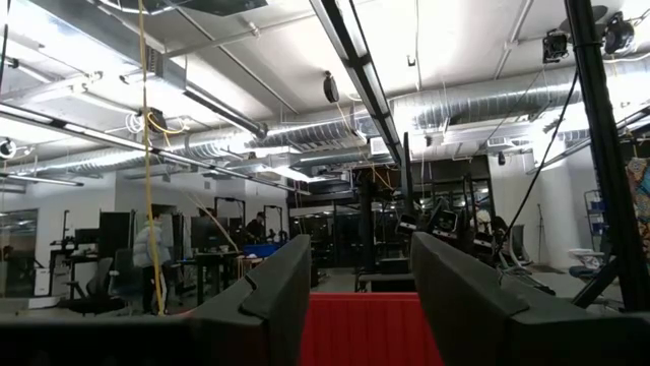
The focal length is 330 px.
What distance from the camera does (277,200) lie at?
568.3 cm

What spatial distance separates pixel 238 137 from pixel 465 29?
10.233ft

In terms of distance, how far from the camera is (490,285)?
68 millimetres

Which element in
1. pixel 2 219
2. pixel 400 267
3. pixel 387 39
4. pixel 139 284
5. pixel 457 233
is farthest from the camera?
pixel 2 219

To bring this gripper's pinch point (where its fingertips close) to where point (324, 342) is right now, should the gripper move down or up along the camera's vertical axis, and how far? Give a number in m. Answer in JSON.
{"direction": "down", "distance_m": 0.257}

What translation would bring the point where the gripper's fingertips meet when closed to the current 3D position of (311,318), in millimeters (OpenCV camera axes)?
(-40, 222, 488)

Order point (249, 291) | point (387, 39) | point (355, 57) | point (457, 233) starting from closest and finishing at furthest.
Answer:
point (249, 291), point (457, 233), point (355, 57), point (387, 39)

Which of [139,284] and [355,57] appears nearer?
[355,57]

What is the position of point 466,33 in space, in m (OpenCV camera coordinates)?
(1.323, -1.456, 3.104)

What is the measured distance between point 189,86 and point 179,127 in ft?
4.393

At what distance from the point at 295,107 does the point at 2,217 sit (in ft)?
15.637

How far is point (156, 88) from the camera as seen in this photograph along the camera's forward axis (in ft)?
11.154

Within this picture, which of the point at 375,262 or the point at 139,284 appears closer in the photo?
the point at 375,262

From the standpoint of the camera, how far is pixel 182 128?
470.3 centimetres

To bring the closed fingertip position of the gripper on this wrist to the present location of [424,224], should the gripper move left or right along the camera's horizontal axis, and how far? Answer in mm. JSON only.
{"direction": "right", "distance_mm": 180}

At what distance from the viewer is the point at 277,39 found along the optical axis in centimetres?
310.7

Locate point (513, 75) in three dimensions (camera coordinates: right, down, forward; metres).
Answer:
(2.159, -1.283, 3.791)

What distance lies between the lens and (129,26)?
2.701 meters

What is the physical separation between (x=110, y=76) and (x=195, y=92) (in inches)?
31.56

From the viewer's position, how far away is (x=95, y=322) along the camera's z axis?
0.035 metres

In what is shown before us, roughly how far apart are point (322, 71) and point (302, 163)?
2063 mm

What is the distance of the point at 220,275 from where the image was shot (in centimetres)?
444.4

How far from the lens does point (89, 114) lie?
12.465 ft

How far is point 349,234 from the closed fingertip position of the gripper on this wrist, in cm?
561.9

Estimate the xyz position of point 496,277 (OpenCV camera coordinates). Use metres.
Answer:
(0.037, 0.020, 0.072)

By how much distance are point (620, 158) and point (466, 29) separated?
113.82 inches

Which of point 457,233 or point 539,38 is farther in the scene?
point 539,38
